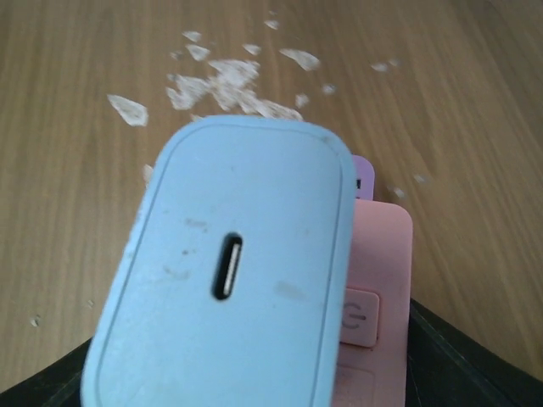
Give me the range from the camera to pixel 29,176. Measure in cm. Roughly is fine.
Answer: 20 cm.
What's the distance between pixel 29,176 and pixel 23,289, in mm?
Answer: 69 mm.
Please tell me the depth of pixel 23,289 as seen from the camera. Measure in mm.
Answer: 174 mm.
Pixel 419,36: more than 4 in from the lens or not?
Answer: Yes.
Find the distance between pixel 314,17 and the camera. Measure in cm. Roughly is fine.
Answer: 24 cm.
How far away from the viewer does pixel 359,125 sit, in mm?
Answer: 202 mm.
